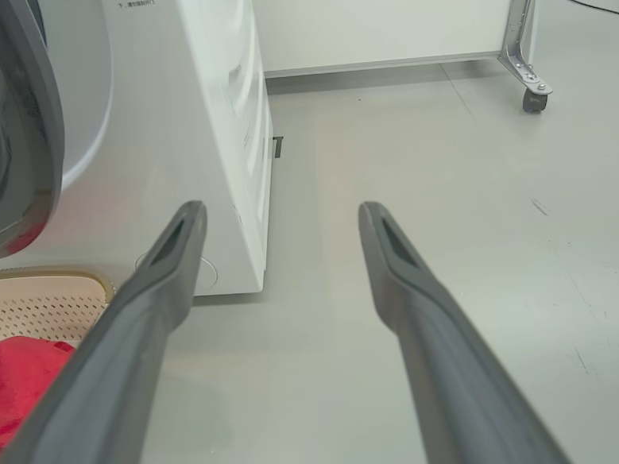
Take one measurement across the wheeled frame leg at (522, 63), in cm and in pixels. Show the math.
Actual span ≈ 23.7 cm
Endpoints: (510, 2), (532, 112)
Span in pixels = √((532 - 510)² + (112 - 2)²) = 112 px
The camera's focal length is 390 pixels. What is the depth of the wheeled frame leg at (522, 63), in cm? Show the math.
Depth = focal length × actual span / span in pixels = 390 × 23.7 / 112 = 82.5 cm
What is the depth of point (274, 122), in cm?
92.1
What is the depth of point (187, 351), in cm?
51.3
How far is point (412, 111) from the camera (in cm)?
87.5
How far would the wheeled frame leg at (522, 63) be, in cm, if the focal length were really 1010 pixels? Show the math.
Depth = focal length × actual span / span in pixels = 1010 × 23.7 / 112 = 213.7 cm
